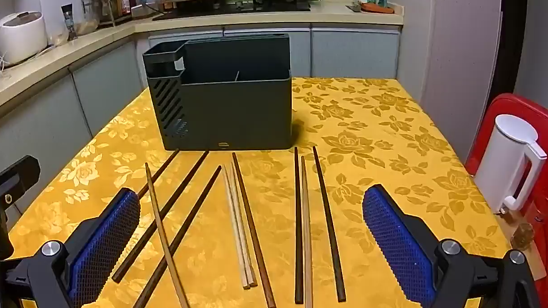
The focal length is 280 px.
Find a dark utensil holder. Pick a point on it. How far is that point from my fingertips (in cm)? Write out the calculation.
Where the fingertips would meet: pixel (253, 190), depth ≈ 12.9 cm
Dark utensil holder: pixel (220, 93), depth ≈ 38.7 cm
Ahead = object depth - fingertip depth = 38.7 - 12.9 = 25.8 cm
Right of the fingertips ≈ -4.4 cm
Down from the fingertips ≈ -6.5 cm
Distance = sqrt(ahead^2 + right^2 + down^2) = sqrt(25.8^2 + (-4.4)^2 + (-6.5)^2) = 27.0 cm
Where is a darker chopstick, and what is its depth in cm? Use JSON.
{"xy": [322, 183], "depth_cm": 34.8}
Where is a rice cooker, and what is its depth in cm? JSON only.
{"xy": [17, 37], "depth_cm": 78.8}
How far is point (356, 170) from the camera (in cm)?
36.5
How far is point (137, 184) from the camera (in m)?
0.37
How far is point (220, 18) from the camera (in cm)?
110.9
